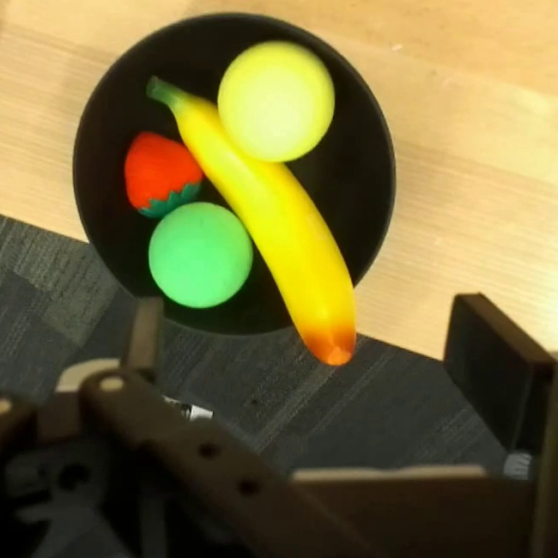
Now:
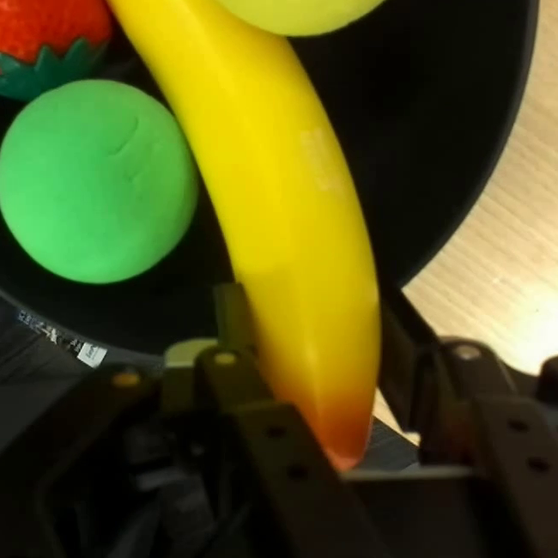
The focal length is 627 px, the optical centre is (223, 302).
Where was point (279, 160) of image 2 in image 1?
[294, 217]
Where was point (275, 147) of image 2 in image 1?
[290, 212]
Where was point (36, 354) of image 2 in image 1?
hidden
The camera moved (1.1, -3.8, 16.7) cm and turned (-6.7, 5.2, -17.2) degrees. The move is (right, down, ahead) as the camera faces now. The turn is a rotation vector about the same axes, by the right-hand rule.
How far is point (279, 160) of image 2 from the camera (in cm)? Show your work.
In image 1: (294, 217)
Lens distortion: small
Without the rotation = (294, 217) rotated by (6.7, -5.2, 17.2) degrees = (272, 160)
Shift in x = 272 - 279 = -7 px, too small to triangulate
Estimated depth ≈ 15.2 cm
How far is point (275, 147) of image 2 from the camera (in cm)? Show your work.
In image 1: (290, 212)
Lens distortion: small
Without the rotation = (290, 212) rotated by (6.7, -5.2, 17.2) degrees = (269, 154)
Shift in y = 154 - 147 = 7 px, too small to triangulate
Estimated depth ≈ 15.1 cm
